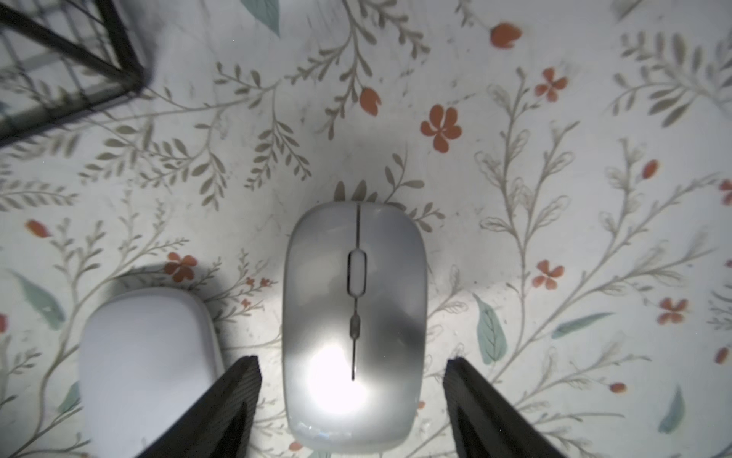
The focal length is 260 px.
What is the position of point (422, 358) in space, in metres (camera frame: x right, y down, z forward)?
(0.027, 0.049, 0.101)

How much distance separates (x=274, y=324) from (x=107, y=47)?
0.126 m

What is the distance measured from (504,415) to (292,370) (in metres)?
0.073

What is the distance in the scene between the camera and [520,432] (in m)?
0.061

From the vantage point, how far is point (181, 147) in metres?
0.110

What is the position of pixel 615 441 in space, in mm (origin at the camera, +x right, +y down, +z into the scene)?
(137, 107, 135)

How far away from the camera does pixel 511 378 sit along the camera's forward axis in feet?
0.417

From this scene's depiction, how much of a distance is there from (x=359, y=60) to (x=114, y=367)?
0.503 feet

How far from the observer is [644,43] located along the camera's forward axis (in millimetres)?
107

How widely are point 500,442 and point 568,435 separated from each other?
0.377 ft

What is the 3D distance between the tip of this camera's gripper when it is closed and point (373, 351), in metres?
0.009

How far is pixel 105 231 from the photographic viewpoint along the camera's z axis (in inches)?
4.56

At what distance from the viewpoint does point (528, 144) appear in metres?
0.110

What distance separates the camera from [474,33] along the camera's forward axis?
0.343 feet

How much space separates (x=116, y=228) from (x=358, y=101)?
0.121 meters

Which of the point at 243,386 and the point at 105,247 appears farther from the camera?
the point at 105,247

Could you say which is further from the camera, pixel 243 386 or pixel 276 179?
pixel 276 179

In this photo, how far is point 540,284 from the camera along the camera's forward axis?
0.390ft

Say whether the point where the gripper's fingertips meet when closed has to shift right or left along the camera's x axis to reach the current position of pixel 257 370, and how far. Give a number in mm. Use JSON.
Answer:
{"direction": "left", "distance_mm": 37}

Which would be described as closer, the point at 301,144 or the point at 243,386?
the point at 243,386

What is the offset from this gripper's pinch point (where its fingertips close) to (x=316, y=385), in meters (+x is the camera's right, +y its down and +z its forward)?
(-0.016, 0.008, 0.005)

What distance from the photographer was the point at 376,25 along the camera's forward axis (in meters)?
0.103

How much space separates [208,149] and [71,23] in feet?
0.215

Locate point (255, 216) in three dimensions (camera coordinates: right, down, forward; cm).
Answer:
(-4.5, -0.3, 11.5)

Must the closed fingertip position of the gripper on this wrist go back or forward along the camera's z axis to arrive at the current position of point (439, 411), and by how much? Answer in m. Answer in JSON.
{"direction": "forward", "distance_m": 0.035}
